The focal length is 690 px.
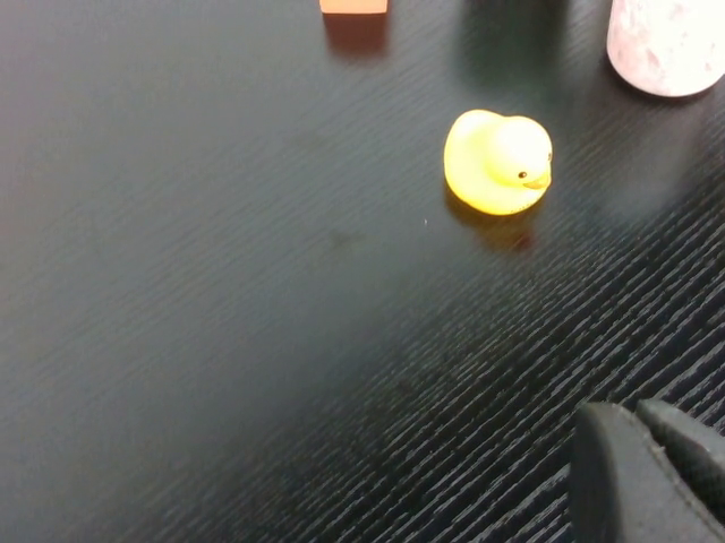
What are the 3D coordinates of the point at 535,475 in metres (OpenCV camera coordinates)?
(0.065, 0.076, 0.266)

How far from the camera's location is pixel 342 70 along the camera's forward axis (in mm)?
370

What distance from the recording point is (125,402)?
0.295 meters

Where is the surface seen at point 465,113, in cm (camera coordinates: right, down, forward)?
(4.7, -7.8, 32.6)

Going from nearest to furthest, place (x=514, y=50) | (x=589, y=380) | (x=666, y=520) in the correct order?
(x=666, y=520) < (x=589, y=380) < (x=514, y=50)

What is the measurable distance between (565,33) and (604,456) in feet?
1.043

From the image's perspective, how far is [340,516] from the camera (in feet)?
0.872

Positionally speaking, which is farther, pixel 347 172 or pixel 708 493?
pixel 347 172

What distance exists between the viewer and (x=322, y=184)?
0.337 m

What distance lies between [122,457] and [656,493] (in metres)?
0.246

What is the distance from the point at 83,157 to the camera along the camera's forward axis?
14.11 inches

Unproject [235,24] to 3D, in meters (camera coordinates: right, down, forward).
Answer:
(-0.074, -0.145, 0.394)

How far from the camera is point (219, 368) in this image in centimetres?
29.8

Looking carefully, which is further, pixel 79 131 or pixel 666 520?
pixel 79 131

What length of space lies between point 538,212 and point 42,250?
23.6 centimetres

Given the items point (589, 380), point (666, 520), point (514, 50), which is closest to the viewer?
point (666, 520)

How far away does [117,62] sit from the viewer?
389 millimetres

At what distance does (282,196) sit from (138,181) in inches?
2.95

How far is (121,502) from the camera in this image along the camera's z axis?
0.905 feet

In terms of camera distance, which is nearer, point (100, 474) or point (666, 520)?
point (666, 520)

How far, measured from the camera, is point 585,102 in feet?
1.121

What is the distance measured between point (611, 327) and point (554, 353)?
27 mm

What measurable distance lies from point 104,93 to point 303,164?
12.4cm
